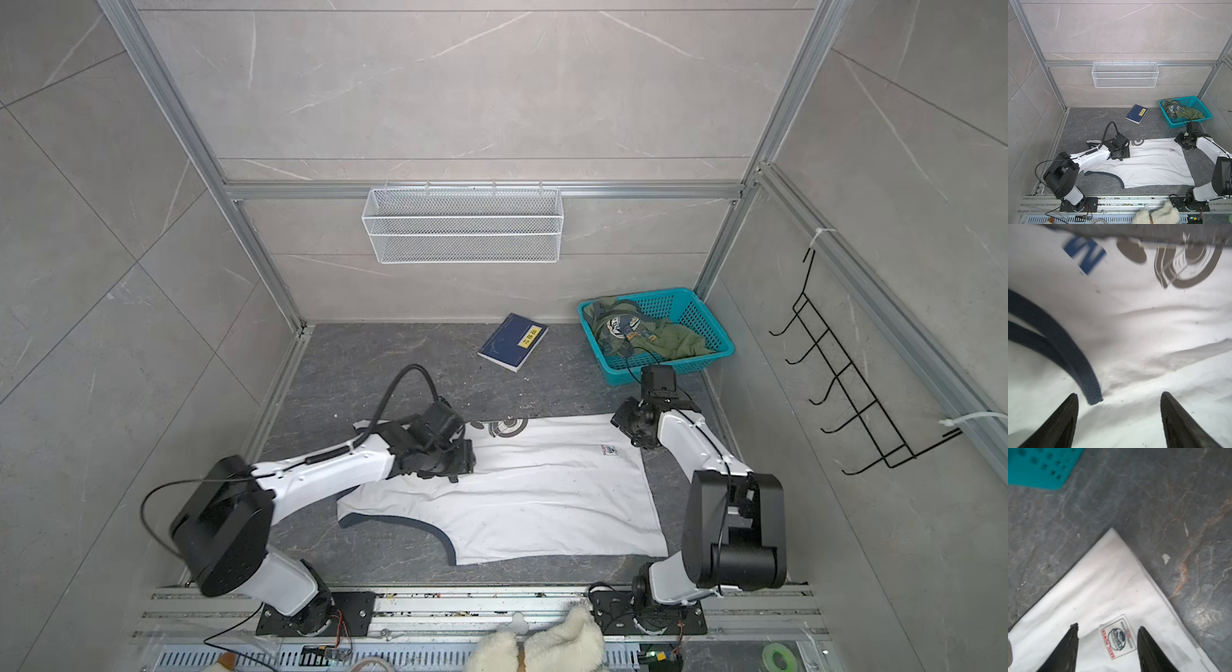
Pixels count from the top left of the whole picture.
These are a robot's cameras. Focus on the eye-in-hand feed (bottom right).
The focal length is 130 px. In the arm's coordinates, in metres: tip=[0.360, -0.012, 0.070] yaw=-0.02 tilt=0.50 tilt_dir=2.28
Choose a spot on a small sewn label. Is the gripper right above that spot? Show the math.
Small sewn label: pixel (1117, 637)
Going straight down, the gripper lands at: (1125, 597)
Gap right in the picture ≈ -0.010 m
Gap up in the picture ≈ -0.052 m
Picture right, in the arm's axes = (cos(yaw), sin(yaw)) = (cos(-0.02), sin(-0.02)) = (1.000, -0.020)
Picture up, in the arm's axes = (-sin(yaw), cos(yaw)) = (0.020, 1.000)
Move = gap right × picture right + gap up × picture up = -0.010 × (1.000, -0.020) + (-0.052) × (0.020, 1.000) = (-0.011, -0.052) m
Goal = tip + move = (0.360, -0.012) + (-0.011, -0.052) = (0.349, -0.064) m
Distance to move = √((-0.011)² + (-0.052)²) = 0.053 m
Lined up (within 0.02 m)? 0.053 ≥ 0.02, so no
